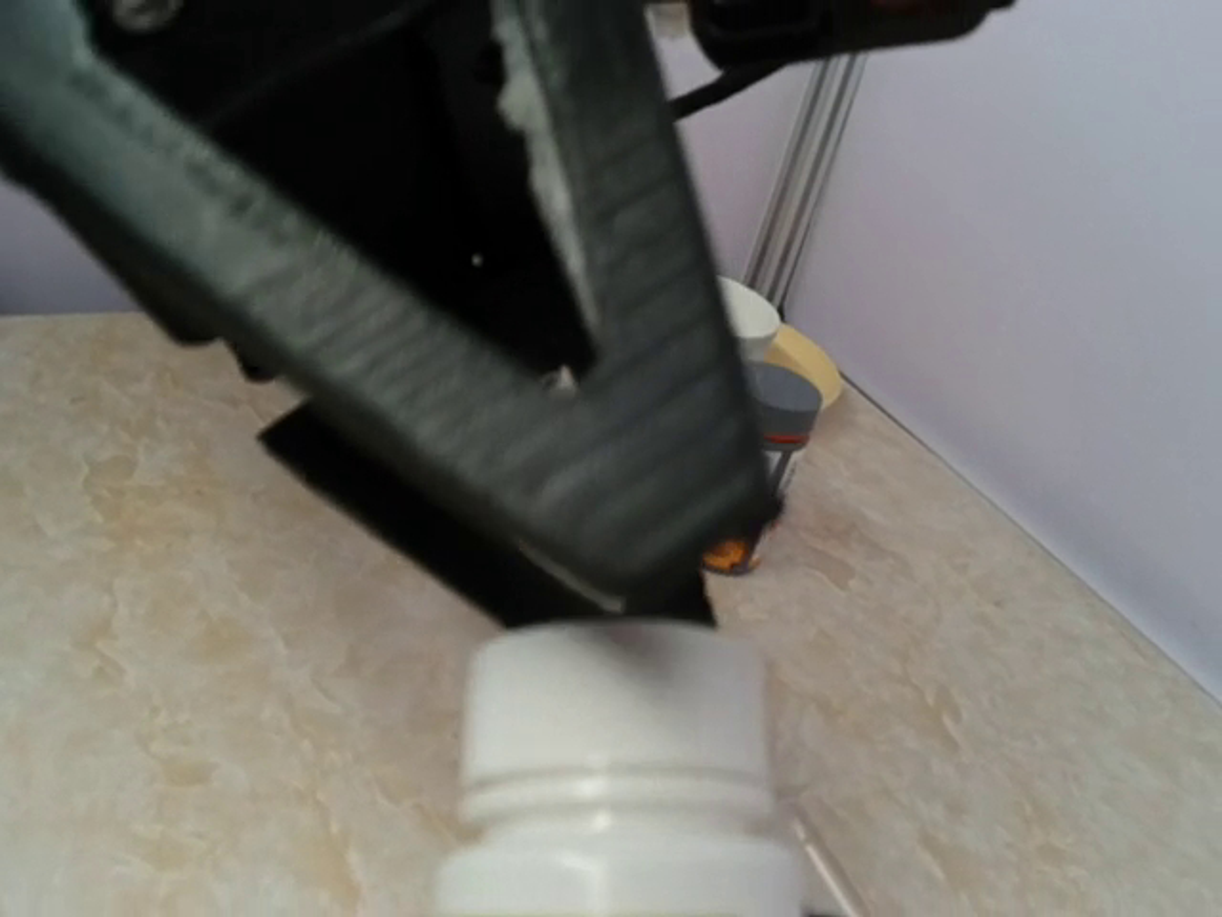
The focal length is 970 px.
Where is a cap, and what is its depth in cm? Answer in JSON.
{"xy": [600, 696], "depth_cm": 7.7}
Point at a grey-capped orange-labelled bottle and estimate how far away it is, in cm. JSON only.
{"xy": [787, 396], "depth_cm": 48.7}
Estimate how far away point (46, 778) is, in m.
0.32
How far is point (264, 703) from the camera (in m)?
0.38
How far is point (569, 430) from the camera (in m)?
0.07
